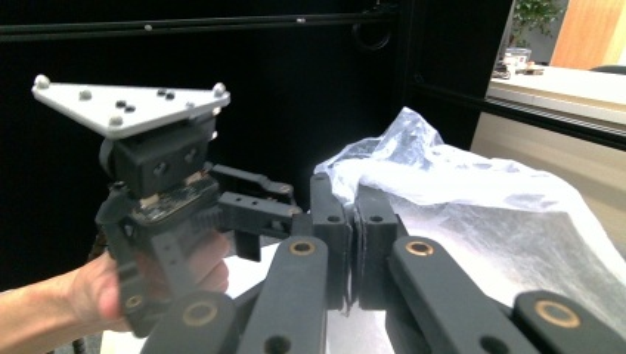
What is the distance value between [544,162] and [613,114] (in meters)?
0.312

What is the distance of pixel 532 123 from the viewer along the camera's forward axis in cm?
109.2

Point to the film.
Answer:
(473,192)

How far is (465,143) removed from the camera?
4.560ft

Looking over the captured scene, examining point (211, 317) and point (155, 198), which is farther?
point (155, 198)

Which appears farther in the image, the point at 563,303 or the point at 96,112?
the point at 96,112

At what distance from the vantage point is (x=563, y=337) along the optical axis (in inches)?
1.91

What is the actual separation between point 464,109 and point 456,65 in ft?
0.619

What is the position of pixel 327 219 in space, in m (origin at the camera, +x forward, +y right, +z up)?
(0.084, 0.004, -0.011)

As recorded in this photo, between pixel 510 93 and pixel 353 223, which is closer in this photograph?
pixel 353 223

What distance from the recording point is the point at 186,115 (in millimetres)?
163

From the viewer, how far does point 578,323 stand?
0.167 feet

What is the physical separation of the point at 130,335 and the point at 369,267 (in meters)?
0.488

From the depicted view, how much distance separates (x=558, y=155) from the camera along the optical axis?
1.346m

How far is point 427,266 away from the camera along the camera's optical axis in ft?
0.212

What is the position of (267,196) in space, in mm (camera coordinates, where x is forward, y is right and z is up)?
(222, -31, -14)

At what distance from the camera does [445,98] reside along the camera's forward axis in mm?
1375

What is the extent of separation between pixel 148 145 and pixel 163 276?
6.4 centimetres
